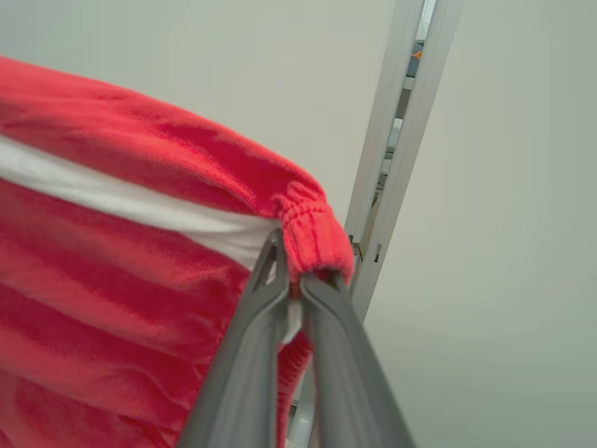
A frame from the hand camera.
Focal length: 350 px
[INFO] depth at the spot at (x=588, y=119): 15.6 in.
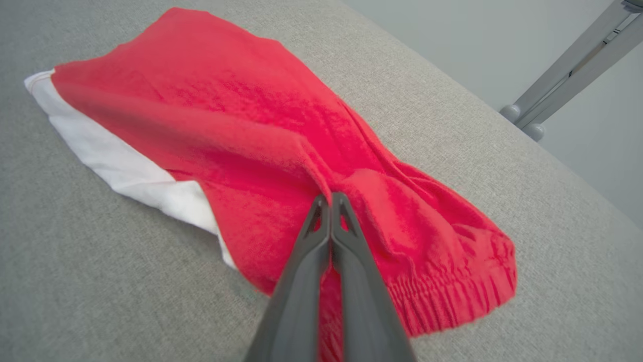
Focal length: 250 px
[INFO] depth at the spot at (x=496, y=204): 8.1 in.
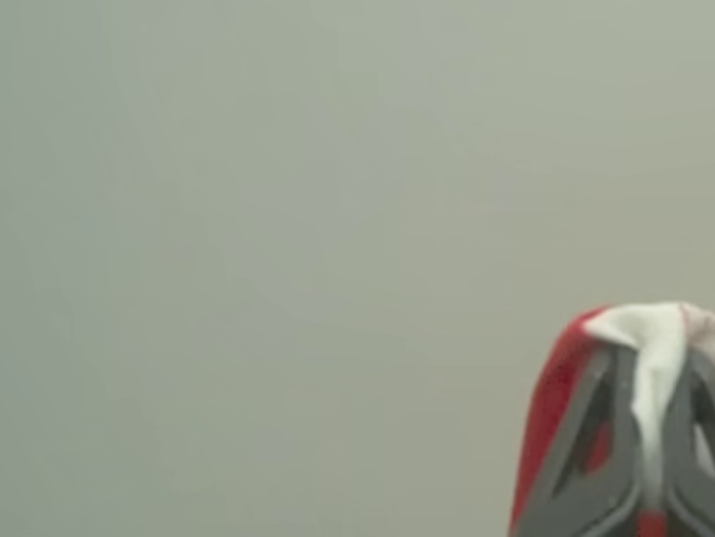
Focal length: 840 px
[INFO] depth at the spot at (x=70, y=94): 24.8 in.
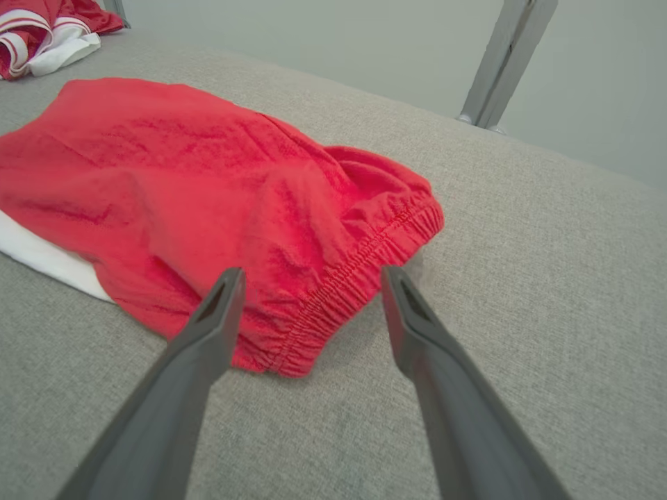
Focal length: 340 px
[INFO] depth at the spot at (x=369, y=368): 6.8 in.
